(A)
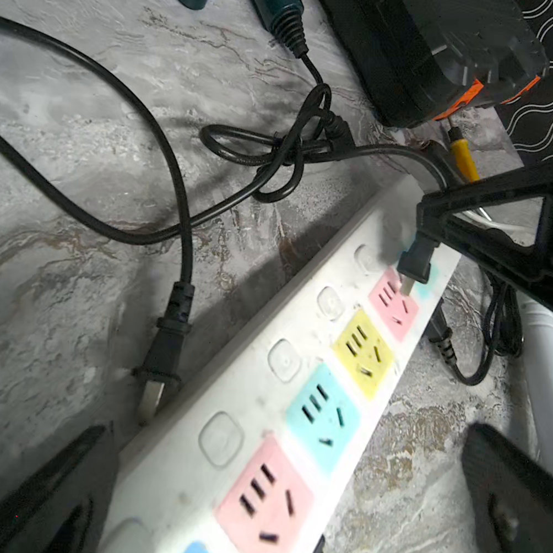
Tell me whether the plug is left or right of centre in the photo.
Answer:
Left.
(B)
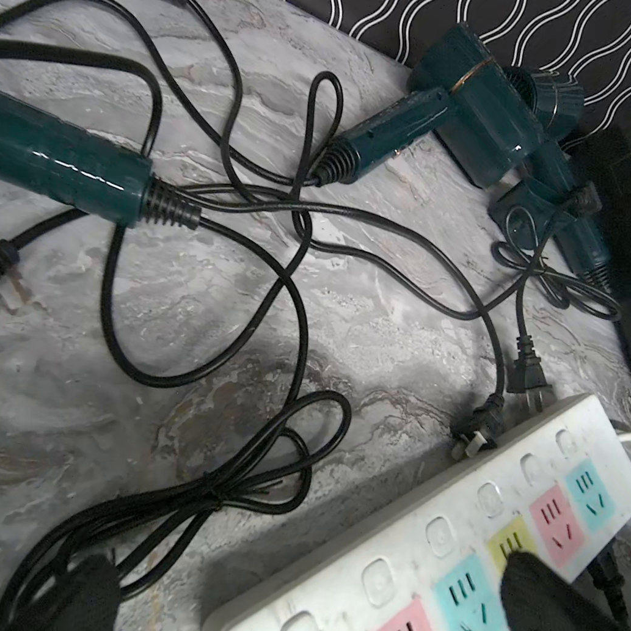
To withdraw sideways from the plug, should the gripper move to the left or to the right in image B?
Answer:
Left.
